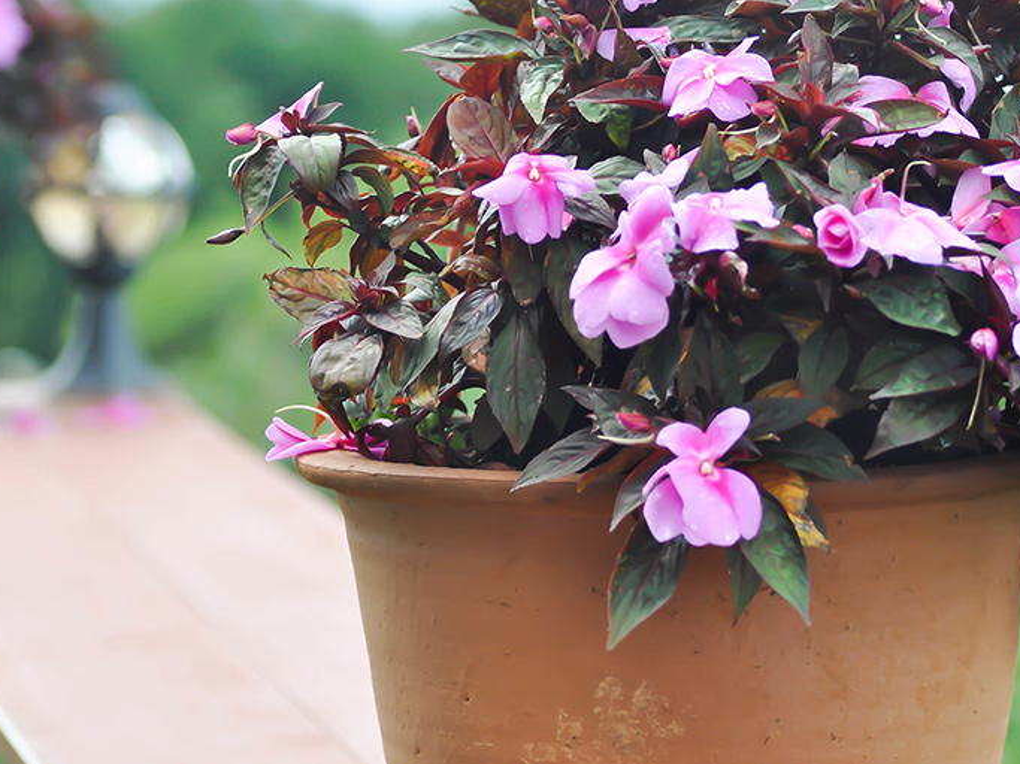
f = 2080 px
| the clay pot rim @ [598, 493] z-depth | 84.7 centimetres |
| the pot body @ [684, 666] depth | 86.3 centimetres |
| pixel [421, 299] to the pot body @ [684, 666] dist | 19.8 centimetres |
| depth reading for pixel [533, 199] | 84.2 centimetres |
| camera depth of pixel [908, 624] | 87.8 centimetres |
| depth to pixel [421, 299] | 91.5 centimetres |
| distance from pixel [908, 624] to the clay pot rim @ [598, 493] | 14.6 centimetres |
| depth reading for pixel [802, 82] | 84.8 centimetres |
